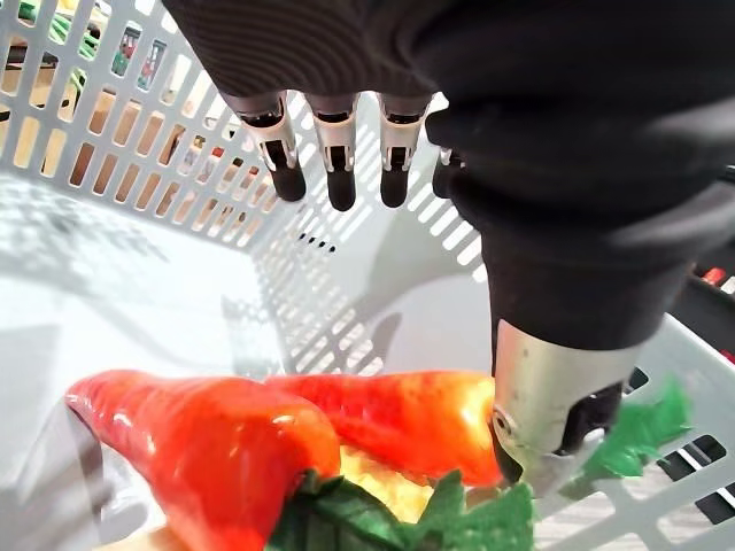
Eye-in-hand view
Operator: Estimate depth: pixel (190, 211). Tell me briefly.
Robot: Estimated at 297 millimetres.
Operator: Depth to pixel (209, 287), please. Tell me briefly.
Robot: 281 millimetres, roughly.
Operator: Give the 3D distance separating pixel (190, 211) and pixel (209, 287). Tell me briefly.
Robot: Best guess: 71 millimetres.
